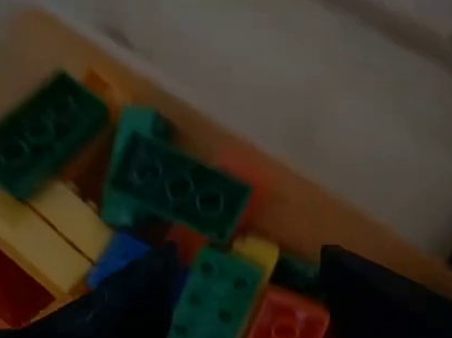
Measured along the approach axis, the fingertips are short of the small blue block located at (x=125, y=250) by 6.0 centimetres.
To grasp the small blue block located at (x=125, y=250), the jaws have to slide left.
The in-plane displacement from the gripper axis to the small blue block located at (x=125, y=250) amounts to 5.7 centimetres to the left and 3.3 centimetres down.
